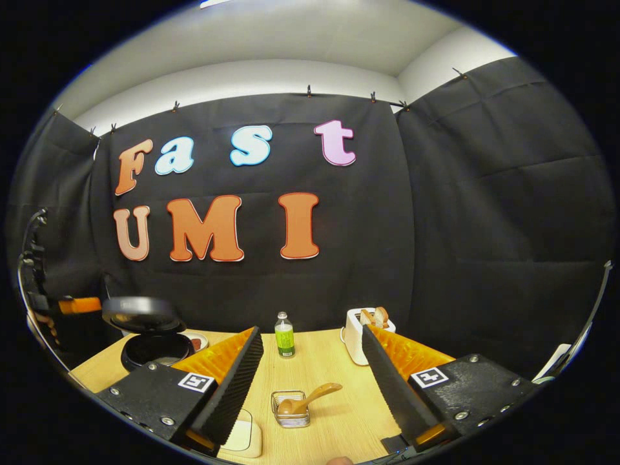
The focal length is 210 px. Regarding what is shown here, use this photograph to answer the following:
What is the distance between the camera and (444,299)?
71.3 centimetres

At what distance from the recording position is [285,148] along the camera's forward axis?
860mm

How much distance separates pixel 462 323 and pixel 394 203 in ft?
2.298

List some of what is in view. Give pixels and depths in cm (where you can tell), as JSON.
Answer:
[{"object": "bottle", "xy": [283, 336], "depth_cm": 60.6}, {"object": "toaster", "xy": [355, 334], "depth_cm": 55.4}, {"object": "rice cooker", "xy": [154, 349]}, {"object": "holder", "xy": [290, 410]}]

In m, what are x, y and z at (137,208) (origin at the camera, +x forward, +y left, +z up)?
(0.763, 0.866, 0.144)

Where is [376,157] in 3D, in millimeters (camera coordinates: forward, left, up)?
(928, -329, 426)

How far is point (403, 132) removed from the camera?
980 millimetres

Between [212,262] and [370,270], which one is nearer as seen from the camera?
[212,262]

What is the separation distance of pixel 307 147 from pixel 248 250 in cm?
58.4

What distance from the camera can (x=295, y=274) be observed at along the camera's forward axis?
0.878 metres

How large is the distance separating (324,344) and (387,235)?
61.7 centimetres

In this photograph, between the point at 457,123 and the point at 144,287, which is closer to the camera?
the point at 457,123

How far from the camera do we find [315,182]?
0.881 metres

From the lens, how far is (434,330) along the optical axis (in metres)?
0.719

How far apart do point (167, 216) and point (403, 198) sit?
44.73 inches

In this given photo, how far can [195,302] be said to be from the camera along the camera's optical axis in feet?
2.683

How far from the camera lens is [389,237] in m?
0.926

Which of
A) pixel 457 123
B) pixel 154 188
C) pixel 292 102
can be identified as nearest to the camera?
pixel 457 123
